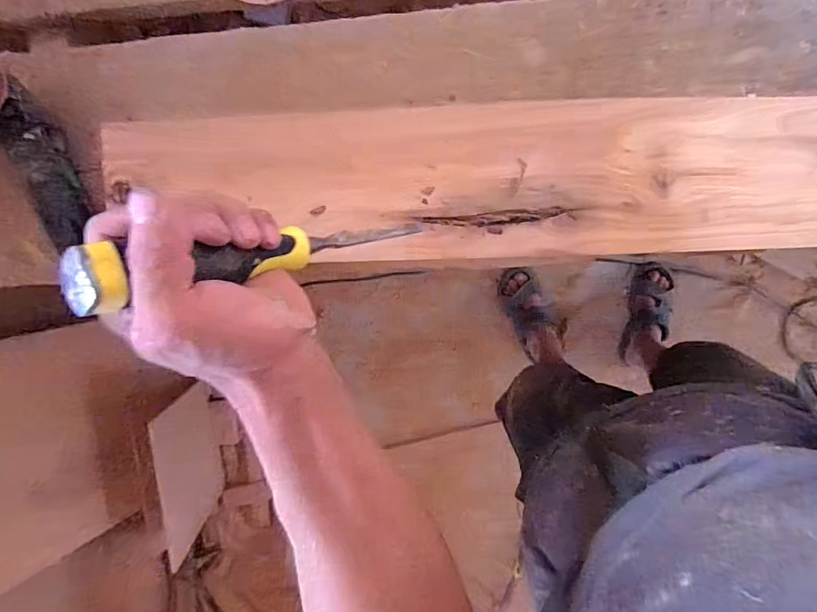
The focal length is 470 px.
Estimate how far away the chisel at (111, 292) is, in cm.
30.7
